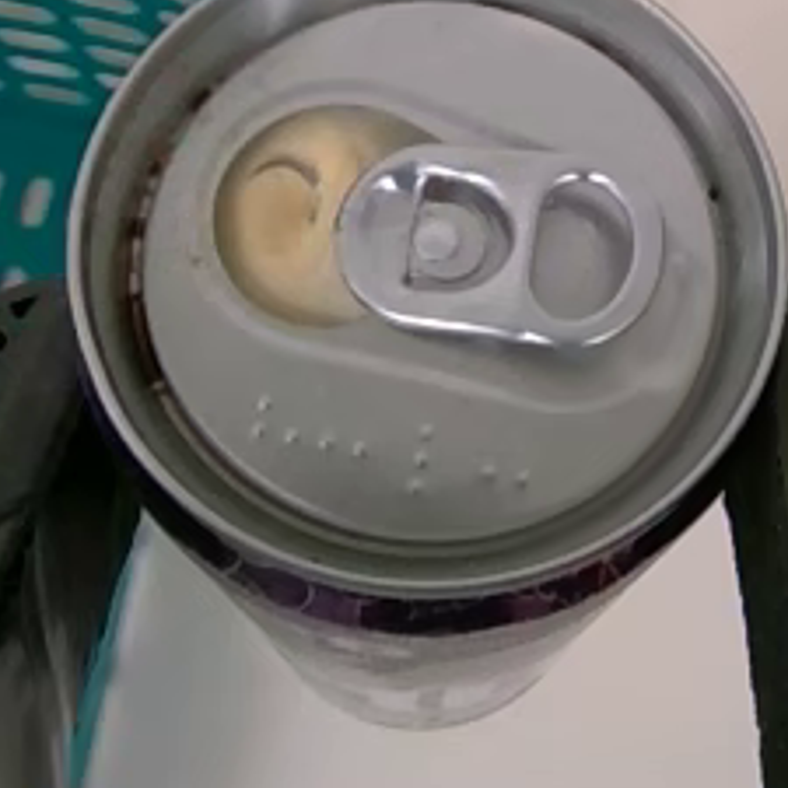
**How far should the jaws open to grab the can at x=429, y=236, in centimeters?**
5.9

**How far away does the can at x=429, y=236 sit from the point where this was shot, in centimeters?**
10.9

